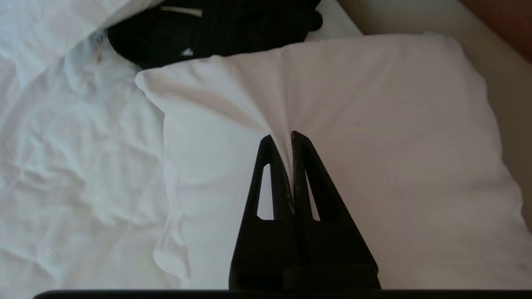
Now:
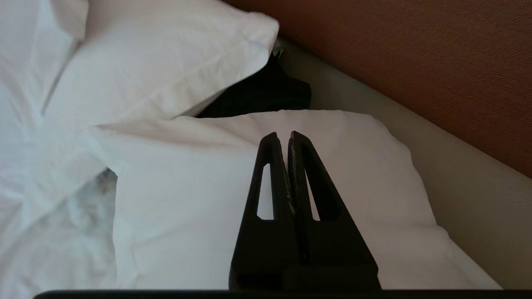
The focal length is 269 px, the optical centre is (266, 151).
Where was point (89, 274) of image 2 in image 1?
[93, 137]
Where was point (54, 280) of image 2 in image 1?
[62, 139]
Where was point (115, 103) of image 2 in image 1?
out of view
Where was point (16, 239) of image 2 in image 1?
[19, 98]
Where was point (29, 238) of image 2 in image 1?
[32, 99]
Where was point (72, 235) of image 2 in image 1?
[73, 100]
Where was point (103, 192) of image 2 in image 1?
[98, 59]
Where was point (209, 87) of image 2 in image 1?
out of view
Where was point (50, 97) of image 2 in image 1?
out of view
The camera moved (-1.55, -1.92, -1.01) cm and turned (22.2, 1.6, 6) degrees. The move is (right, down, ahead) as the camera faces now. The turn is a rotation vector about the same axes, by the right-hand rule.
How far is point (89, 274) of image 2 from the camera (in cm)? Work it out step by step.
Match in image 1: (93, 137)
Lens distortion: small
With the camera's turn undone = (93, 137) rotated by (-22.2, -1.6, -6) degrees = (74, 266)
Parallax in x = 74 − 89 = -15 px
Pixels from centre = 74 − 266 = -192 px
Depth = (focal length × move right − pixels from centre × move ahead) / parallax = (269 × (-1.55) − (-192) × (-1.01)) / (-15) = (-416.95 − 193.92) / (-15) = -610.87 / (-15) = 40.7 cm
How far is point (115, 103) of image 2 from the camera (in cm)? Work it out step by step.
Match in image 1: out of view, so can't triangulate
Depth by eye ≈ 42.0 cm
